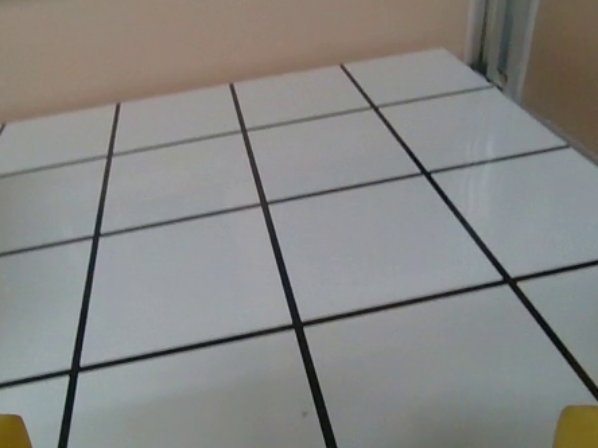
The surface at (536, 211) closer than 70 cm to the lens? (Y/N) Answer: Y.
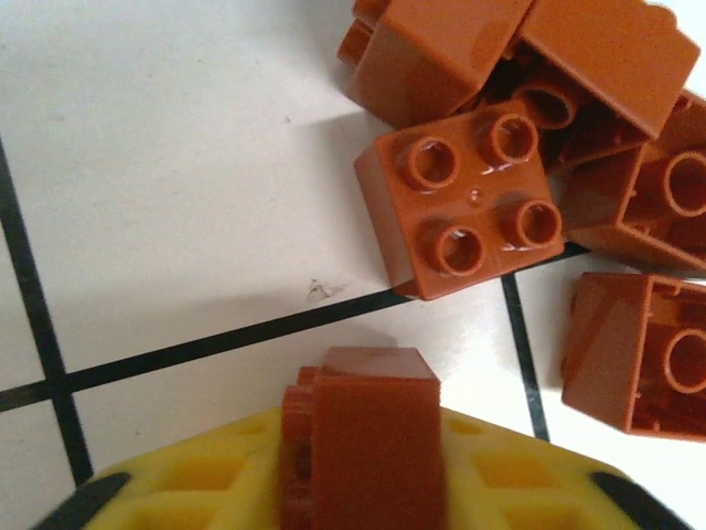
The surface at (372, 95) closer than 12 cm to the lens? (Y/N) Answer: Y.
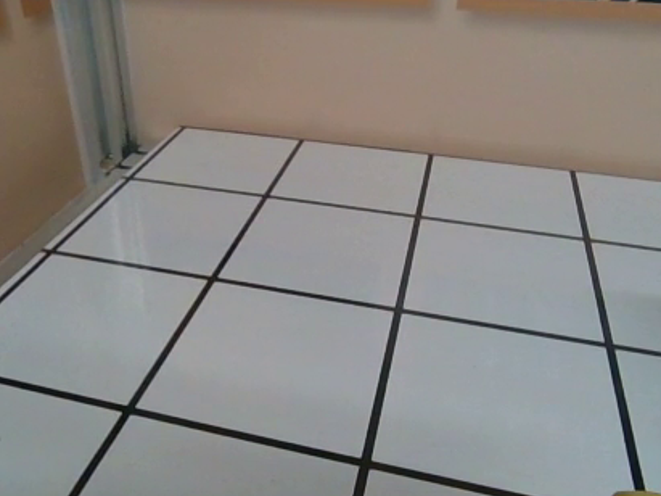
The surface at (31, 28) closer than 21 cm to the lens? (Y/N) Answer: N.
